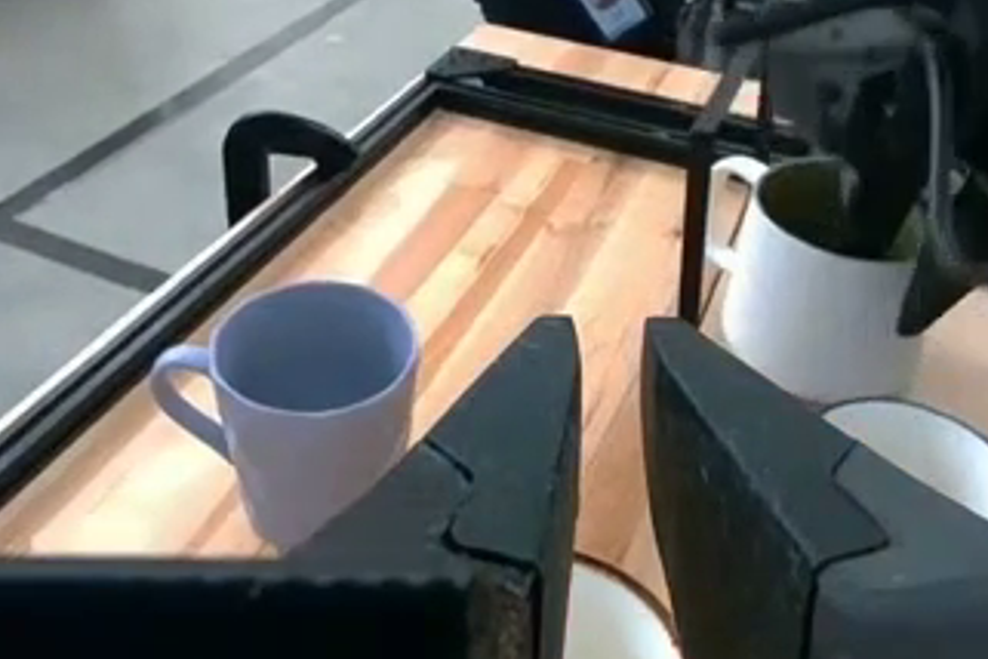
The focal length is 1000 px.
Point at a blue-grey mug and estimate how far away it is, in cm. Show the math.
Pixel: (309, 361)
Edges: (224, 454), (404, 314)
Apparent span = sqrt((404 - 224)^2 + (454 - 314)^2) = 228 px
Actual span ≈ 9.7 cm
Distance = focal length * actual span / apparent span = 1000 * 9.7 / 228 = 42.5 cm
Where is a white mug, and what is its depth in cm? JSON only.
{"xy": [814, 300], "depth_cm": 45.2}
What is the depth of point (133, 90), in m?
2.740
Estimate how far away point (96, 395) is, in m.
0.518
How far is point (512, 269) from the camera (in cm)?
65.4
